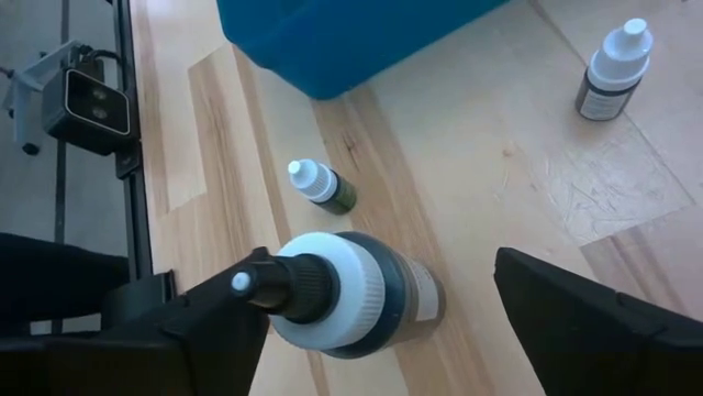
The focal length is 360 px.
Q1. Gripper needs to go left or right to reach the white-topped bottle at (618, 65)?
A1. Right

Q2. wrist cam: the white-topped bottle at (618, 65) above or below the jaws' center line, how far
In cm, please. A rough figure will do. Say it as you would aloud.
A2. Six centimetres up

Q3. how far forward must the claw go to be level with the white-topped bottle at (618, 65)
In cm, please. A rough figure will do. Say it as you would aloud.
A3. Four centimetres

